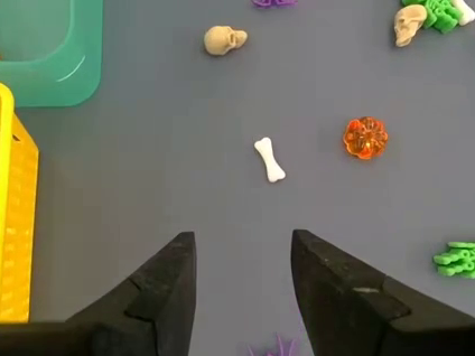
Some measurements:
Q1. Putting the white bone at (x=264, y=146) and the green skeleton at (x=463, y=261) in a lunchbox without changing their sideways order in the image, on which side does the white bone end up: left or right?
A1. left

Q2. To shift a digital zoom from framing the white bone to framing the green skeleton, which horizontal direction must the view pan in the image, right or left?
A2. right

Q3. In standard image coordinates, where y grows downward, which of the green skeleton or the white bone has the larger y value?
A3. the green skeleton

